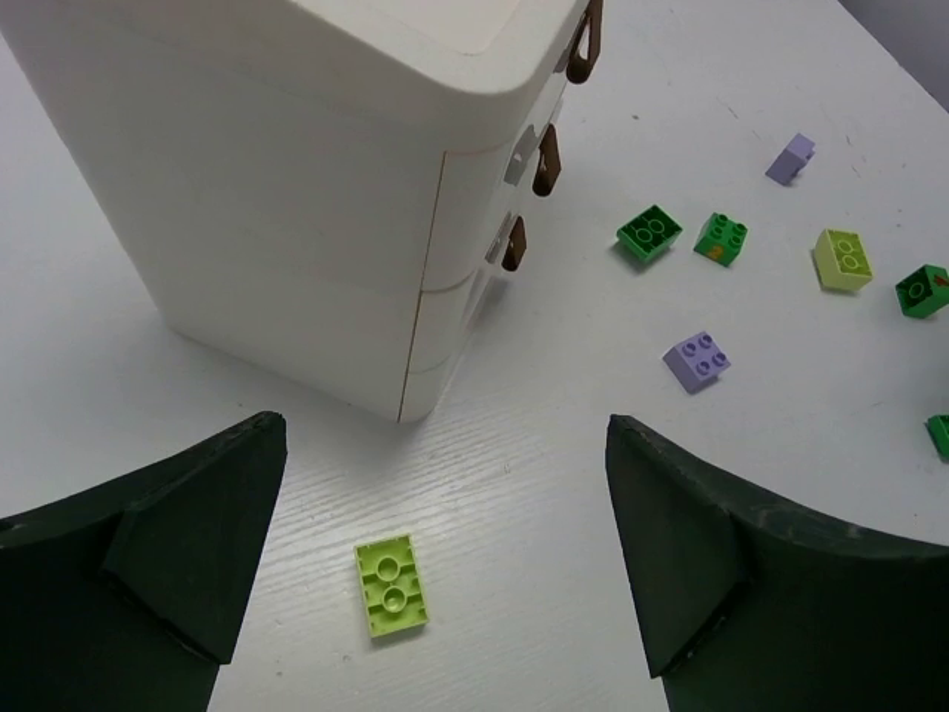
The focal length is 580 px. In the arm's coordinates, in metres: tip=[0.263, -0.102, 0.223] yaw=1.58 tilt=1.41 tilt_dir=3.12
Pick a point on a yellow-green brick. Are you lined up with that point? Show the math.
Yellow-green brick: at (393, 589)
Going straight down, the gripper lands at: (390, 568)
Offset right in the image ≈ 0.002 m
Offset up in the image ≈ -0.011 m
Image right, in the arm's axes = (cos(yaw), sin(yaw)) = (cos(1.58), sin(1.58)) = (-0.009, 1.000)
Image up, in the arm's axes = (-sin(yaw), cos(yaw)) = (-1.000, -0.009)
Move = offset right × image right + offset up × image up = 0.002 × (-0.009, 1.000) + (-0.011) × (-1.000, -0.009) = (0.011, 0.002) m
New position = tip + move = (0.263, -0.102) + (0.011, 0.002) = (0.274, -0.100) m
Length of the move = √(0.011² + 0.002²) = 0.011 m
Lined up (within 0.02 m)? 0.011 < 0.02, so yes
